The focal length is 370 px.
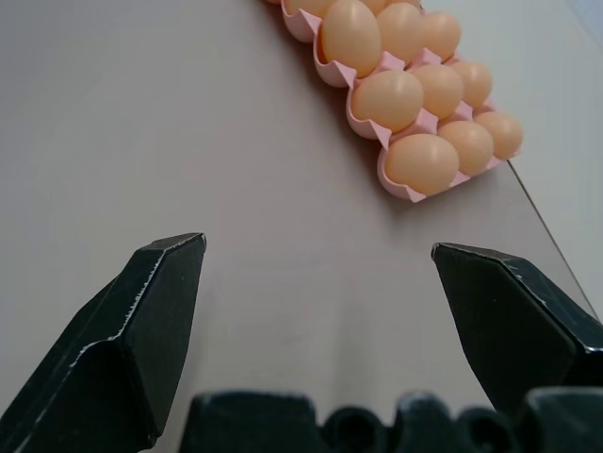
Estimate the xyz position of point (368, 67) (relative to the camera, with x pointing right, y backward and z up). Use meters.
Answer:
(0.048, -0.248, 0.106)

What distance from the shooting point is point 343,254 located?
0.695ft

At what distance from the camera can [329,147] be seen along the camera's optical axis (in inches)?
9.90

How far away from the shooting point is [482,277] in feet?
0.26

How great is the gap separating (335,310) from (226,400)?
14.8cm

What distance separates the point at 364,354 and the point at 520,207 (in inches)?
7.96

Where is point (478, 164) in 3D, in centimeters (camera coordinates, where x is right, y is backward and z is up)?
(12.0, -24.4, 4.0)

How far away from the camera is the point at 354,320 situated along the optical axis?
7.60 inches

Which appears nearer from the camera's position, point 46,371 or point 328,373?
point 46,371

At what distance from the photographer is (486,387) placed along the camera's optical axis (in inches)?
3.05

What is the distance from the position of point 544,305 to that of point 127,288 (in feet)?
0.24

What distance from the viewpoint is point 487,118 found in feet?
0.89

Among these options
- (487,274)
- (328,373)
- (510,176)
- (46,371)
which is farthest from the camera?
(510,176)

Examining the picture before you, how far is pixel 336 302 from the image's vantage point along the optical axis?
7.67 inches

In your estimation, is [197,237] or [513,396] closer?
[513,396]

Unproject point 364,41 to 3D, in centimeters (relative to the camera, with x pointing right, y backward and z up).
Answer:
(4.4, -24.4, 12.2)

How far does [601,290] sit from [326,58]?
27.8 cm

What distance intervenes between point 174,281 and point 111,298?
0.02 metres

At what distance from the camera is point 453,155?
225 millimetres

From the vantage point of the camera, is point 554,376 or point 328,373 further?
point 328,373

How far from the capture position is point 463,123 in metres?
0.25

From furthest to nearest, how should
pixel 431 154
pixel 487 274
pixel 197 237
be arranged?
pixel 431 154 > pixel 197 237 > pixel 487 274

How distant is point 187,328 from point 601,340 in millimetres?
80
